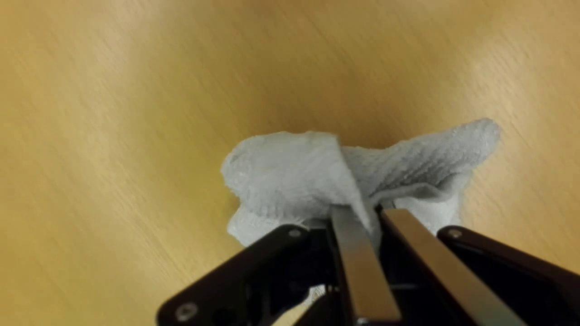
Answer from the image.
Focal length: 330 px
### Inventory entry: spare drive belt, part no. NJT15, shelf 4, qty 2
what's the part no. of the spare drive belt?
The part number is NJT15.

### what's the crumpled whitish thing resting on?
It's on a tan, wood-grain surface.

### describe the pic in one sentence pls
A gripper's jaws are at a crumpled whitish cloth or paper towel on a light wood-look surface.

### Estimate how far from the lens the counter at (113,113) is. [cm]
33.6 centimeters

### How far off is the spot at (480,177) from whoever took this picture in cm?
29.2 centimeters

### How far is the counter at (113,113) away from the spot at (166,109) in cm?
5.7 centimeters

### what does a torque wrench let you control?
It lets you control how much torque you apply to a fastener.

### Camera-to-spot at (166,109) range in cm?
32.9 centimeters

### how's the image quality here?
A bit soft and blurry, adequately lit.

